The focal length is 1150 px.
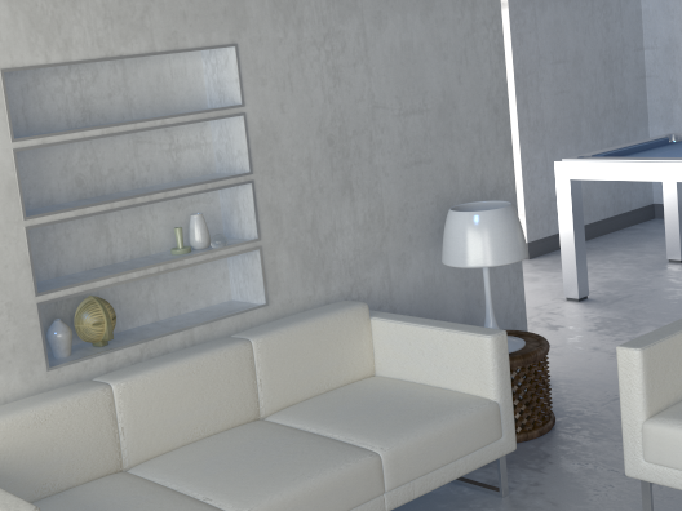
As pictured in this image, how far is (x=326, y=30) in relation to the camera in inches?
175

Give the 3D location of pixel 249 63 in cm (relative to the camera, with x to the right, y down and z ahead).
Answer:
(-34, -71, 420)

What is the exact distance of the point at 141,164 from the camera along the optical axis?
4165mm

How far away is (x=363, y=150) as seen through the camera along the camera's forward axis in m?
4.61

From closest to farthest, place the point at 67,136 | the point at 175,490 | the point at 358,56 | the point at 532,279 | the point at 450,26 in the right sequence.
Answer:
the point at 175,490
the point at 67,136
the point at 358,56
the point at 450,26
the point at 532,279

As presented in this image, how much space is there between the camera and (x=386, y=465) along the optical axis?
143 inches

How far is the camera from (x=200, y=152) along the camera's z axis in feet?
14.2

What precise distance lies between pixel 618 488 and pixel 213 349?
58.7 inches

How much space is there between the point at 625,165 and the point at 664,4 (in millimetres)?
2813

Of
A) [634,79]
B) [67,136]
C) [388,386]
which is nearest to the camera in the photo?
[67,136]

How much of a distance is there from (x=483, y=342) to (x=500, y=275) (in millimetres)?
1302

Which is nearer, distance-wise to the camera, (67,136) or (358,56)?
(67,136)

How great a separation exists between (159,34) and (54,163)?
0.57m

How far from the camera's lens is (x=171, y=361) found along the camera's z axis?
150 inches

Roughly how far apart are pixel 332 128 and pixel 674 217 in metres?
3.55

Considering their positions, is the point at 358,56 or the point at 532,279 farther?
the point at 532,279

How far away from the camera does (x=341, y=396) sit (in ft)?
13.6

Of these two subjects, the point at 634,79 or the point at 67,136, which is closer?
the point at 67,136

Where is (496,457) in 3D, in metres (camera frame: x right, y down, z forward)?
(0.54, 0.70, 4.00)

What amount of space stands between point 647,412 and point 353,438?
938 millimetres

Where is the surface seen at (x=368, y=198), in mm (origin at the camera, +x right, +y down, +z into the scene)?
(112, -234, 4649)

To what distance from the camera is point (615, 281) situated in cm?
704

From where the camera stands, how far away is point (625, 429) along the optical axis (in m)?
3.70
